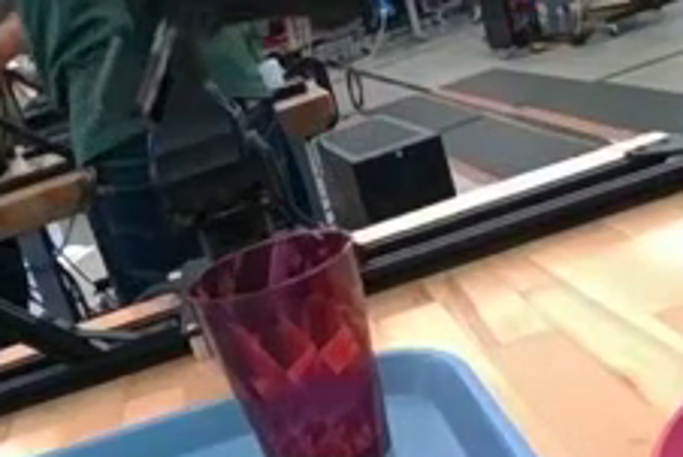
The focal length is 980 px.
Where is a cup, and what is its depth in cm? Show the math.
Pixel: (279, 304)
Edge pixels: (224, 373), (370, 344)
Size in the image = sqrt((370 - 224)^2 + (373 - 344)^2) = 149 px
Real size ≈ 7.0 cm
Depth = focal length * real size / size in the image = 980 * 7.0 / 149 = 46.0 cm
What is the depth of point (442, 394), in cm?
52.8
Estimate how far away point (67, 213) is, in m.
1.94
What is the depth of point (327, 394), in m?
0.46
